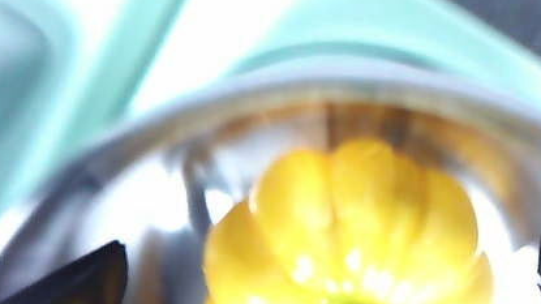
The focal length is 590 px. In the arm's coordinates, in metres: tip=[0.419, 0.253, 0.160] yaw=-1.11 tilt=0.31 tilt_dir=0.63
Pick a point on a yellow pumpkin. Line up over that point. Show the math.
Yellow pumpkin: pixel (348, 282)
Where the gripper would land: (339, 240)
Gap right in the image ~ 0.003 m
Gap up in the image ~ -0.010 m
Image right, in the arm's axes = (cos(yaw), sin(yaw)) = (cos(-1.11), sin(-1.11)) = (0.445, -0.896)
Image up, in the arm's axes = (-sin(yaw), cos(yaw)) = (0.896, 0.445)
Move = gap right * image right + gap up * image up = 0.003 * (0.445, -0.896) + (-0.010) * (0.896, 0.445) = (-0.008, -0.007) m
Target = tip + move = (0.419, 0.253) + (-0.008, -0.007) = (0.411, 0.246) m
Distance to move = sqrt((-0.008)**2 + (-0.007)**2) = 0.011 m
Lined up to begin with (within 0.02 m)? 0.011 < 0.02, so yes
